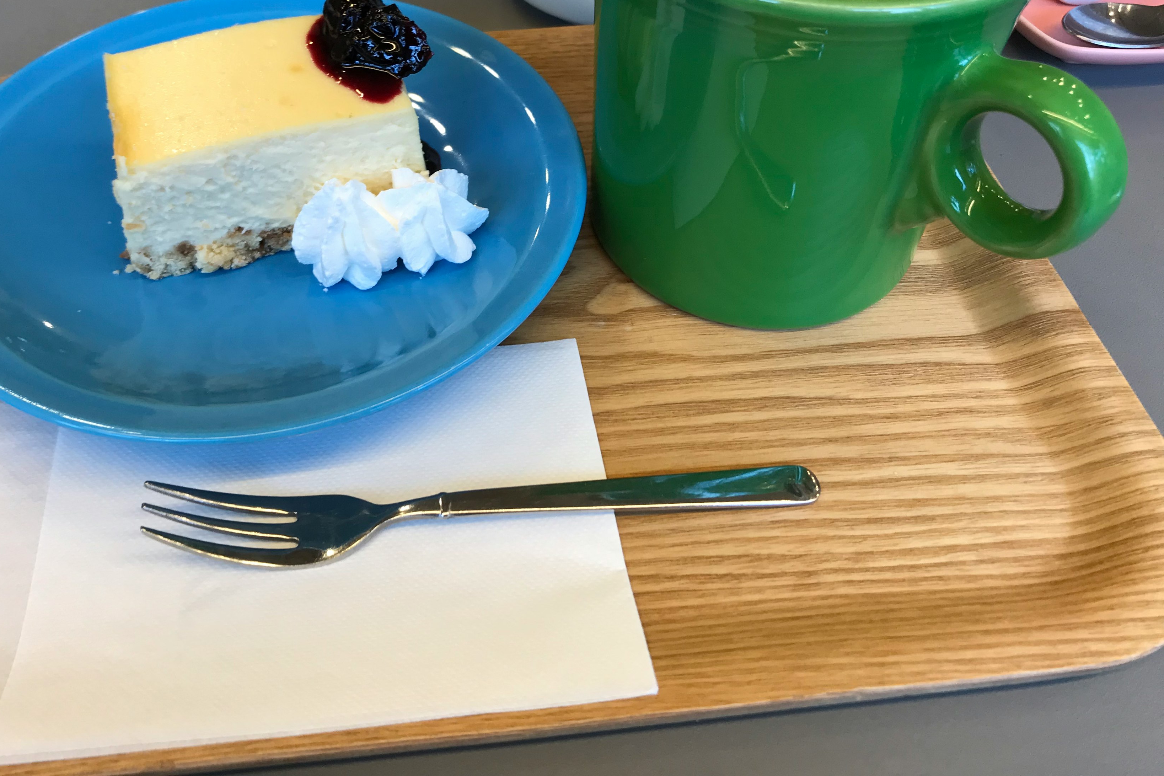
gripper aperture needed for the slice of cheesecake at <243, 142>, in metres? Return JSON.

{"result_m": 0.056}

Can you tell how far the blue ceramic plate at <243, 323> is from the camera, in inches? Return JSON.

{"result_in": 11.7}

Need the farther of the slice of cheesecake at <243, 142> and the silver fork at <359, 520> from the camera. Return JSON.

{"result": "slice of cheesecake"}

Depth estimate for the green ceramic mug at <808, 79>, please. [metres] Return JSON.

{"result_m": 0.243}

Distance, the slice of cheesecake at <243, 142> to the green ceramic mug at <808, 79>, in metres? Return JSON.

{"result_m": 0.136}

